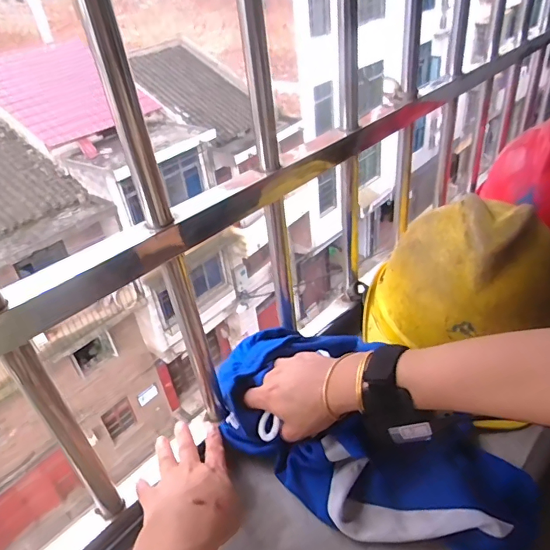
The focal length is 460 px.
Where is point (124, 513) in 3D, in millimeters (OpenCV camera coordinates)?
(-128, 203, 392)

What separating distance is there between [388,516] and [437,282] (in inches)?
8.46

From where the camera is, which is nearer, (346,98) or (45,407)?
(45,407)

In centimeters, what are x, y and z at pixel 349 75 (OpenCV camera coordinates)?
(7.1, -18.9, 44.1)

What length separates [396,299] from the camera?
1.596 ft

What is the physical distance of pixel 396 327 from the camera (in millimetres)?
484

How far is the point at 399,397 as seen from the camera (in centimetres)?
32.3

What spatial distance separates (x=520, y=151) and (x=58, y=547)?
74.0 centimetres

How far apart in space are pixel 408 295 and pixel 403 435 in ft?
0.507

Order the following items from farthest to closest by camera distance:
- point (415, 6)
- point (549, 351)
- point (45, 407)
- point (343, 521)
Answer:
point (415, 6)
point (343, 521)
point (45, 407)
point (549, 351)

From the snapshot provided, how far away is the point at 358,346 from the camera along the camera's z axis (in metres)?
0.463

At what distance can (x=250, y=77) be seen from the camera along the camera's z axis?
36.0cm

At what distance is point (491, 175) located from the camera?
29.00 inches

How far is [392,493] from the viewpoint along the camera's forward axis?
1.237 feet

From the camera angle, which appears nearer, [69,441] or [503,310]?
[69,441]

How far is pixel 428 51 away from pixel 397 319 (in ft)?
1.158

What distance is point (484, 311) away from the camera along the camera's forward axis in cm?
42.3

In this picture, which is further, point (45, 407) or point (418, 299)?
point (418, 299)

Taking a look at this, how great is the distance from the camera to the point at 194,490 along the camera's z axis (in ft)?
1.037

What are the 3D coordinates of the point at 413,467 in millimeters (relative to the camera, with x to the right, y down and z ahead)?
(116, 161, 377)

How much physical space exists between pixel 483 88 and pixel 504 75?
107mm

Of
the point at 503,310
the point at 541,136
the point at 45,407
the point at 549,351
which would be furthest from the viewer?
the point at 541,136

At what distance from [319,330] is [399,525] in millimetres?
266
